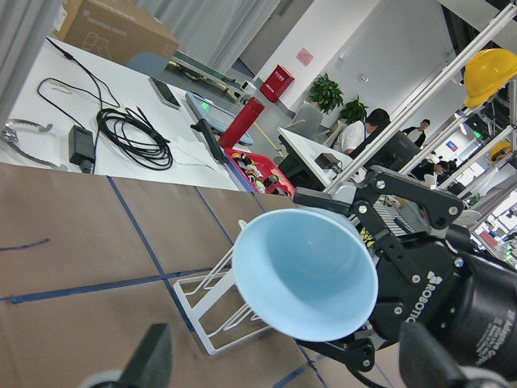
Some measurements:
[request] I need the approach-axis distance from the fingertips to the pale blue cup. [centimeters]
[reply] 10.6
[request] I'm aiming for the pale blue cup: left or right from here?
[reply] right
